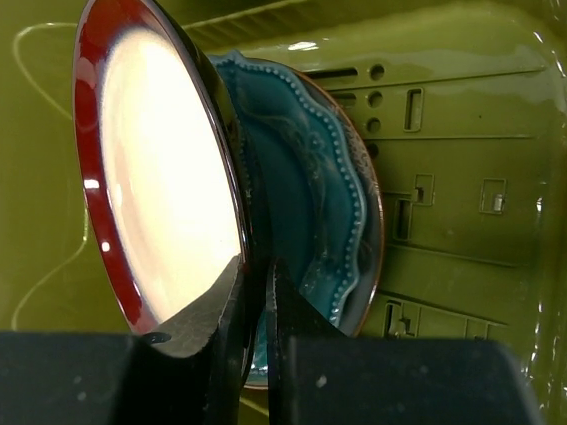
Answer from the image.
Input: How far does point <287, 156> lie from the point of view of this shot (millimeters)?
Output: 205 mm
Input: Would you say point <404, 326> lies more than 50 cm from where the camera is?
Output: no
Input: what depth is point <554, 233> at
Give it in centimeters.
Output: 18.6 cm
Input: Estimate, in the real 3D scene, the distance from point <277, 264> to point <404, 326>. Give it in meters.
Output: 0.140 m
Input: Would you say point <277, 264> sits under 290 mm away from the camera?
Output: yes
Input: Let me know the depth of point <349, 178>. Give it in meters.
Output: 0.195 m
